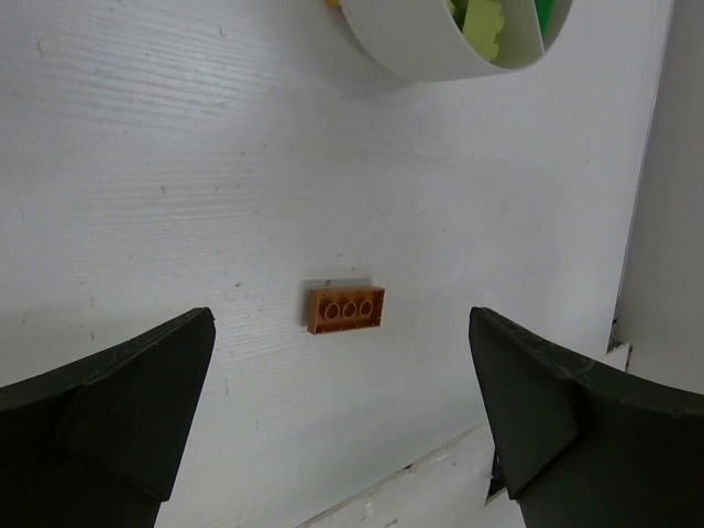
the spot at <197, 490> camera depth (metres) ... 0.29
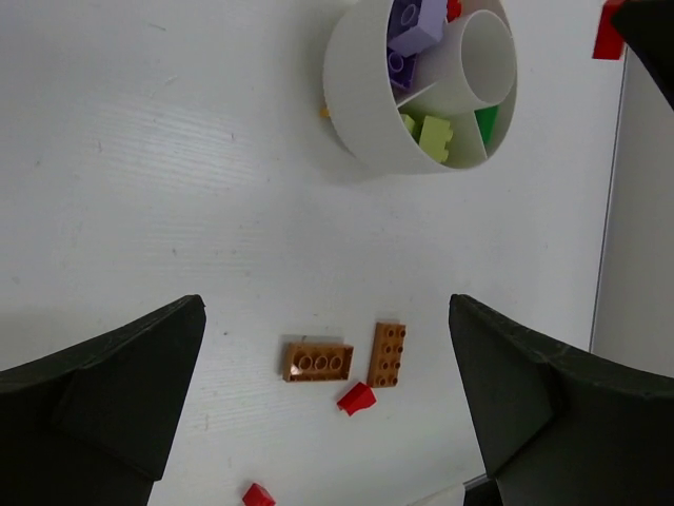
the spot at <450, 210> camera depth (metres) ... 0.45
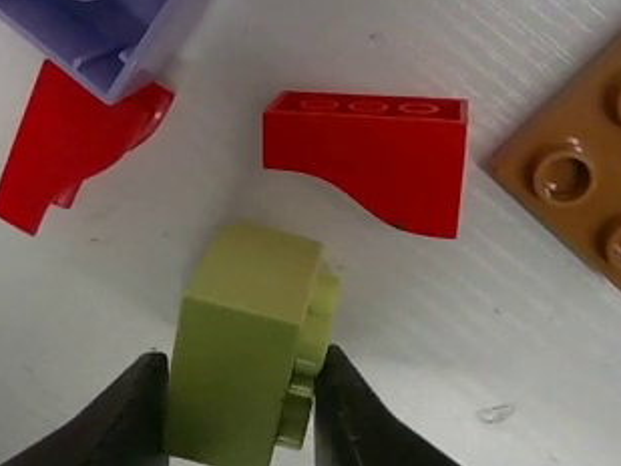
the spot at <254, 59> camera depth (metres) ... 0.14
